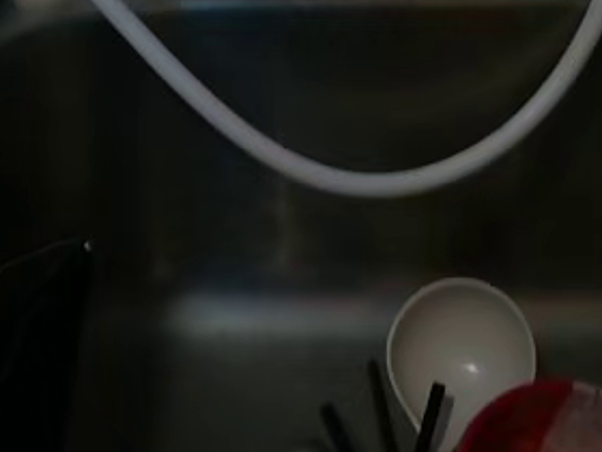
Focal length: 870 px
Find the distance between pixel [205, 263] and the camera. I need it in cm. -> It's roughly 45.6 cm from the lens.
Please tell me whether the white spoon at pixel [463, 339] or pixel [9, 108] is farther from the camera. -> The white spoon at pixel [463, 339] is further away.
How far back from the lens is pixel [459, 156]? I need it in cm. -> 40.4 cm, roughly.
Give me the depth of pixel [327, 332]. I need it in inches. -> Estimated at 18.6 in.
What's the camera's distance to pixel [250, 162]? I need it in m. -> I'd estimate 0.419 m.
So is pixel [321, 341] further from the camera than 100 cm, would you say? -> no
